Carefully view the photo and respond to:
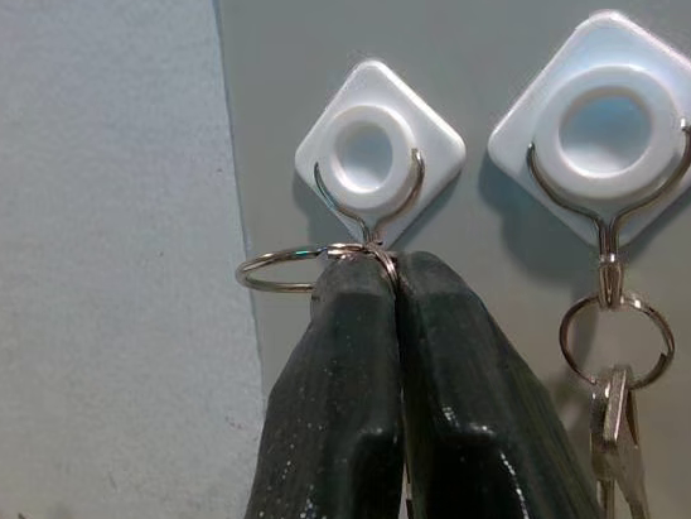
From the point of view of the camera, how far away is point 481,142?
0.132 meters

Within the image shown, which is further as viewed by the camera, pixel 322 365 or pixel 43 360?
pixel 43 360

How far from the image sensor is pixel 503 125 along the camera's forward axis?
0.124m

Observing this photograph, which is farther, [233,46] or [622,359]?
[233,46]

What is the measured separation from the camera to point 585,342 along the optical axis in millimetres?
124

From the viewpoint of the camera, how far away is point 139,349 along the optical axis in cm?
22.4

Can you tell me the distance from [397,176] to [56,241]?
0.185m

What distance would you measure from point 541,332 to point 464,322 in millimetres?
69

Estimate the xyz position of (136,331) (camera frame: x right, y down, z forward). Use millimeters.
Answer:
(-91, 31, 222)

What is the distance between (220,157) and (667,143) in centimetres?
13.8

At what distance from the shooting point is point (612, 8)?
11.3 centimetres

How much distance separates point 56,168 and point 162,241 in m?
0.075

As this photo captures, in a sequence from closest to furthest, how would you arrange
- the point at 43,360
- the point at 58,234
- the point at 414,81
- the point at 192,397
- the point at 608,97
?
the point at 608,97, the point at 414,81, the point at 192,397, the point at 58,234, the point at 43,360

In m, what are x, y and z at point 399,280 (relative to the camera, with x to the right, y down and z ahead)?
(0.009, 0.004, 0.087)

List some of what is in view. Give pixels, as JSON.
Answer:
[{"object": "silver key ring", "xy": [283, 254]}]

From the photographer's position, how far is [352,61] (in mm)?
148

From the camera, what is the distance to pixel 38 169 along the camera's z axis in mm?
241

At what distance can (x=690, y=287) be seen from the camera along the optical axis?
0.112 meters
